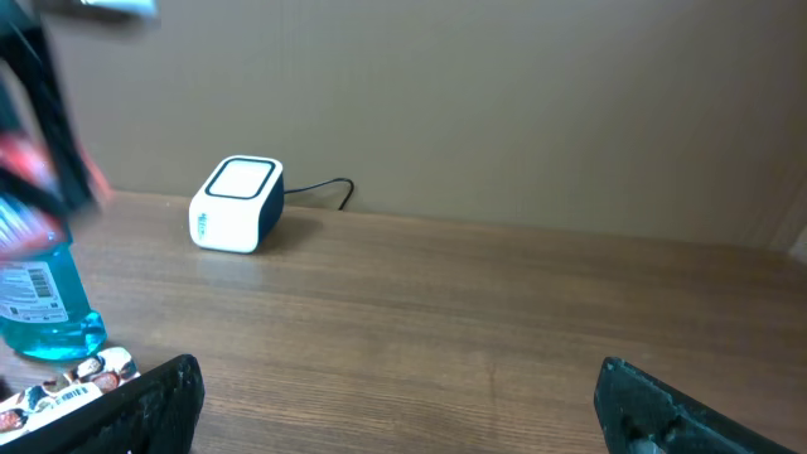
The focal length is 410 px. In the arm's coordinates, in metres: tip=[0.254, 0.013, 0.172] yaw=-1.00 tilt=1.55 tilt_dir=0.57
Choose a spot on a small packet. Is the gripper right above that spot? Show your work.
Small packet: pixel (38, 405)
Going straight down, the gripper lands: below the picture
Error right in the picture ≈ -0.229 m
Error up in the picture ≈ 0.120 m
Picture right, in the arm's axes = (cos(yaw), sin(yaw)) = (cos(-1.00), sin(-1.00)) = (0.540, -0.841)
Picture up, in the arm's axes = (-sin(yaw), cos(yaw)) = (0.841, 0.540)
Move = error right × picture right + error up × picture up = -0.229 × (0.540, -0.841) + 0.120 × (0.841, 0.540) = (-0.023, 0.257) m
Target = tip + move = (0.254, 0.013) + (-0.023, 0.257) = (0.231, 0.270) m
Length of the move = √((-0.023)² + 0.257²) = 0.258 m
Lined up (within 0.02 m)? 0.258 ≥ 0.02, so no
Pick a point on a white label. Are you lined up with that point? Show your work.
White label: pixel (32, 304)
Going straight down, the gripper lands: below the picture
Error right in the picture ≈ -0.271 m
Error up in the picture ≈ 0.179 m
Picture right, in the arm's axes = (cos(yaw), sin(yaw)) = (cos(-1.00), sin(-1.00)) = (0.540, -0.841)
Picture up, in the arm's axes = (-sin(yaw), cos(yaw)) = (0.841, 0.540)
Move = error right × picture right + error up × picture up = -0.271 × (0.540, -0.841) + 0.179 × (0.841, 0.540) = (0.004, 0.325) m
Target = tip + move = (0.254, 0.013) + (0.004, 0.325) = (0.258, 0.338) m
Length of the move = √(0.004² + 0.325²) = 0.325 m
Lined up (within 0.02 m)? 0.325 ≥ 0.02, so no
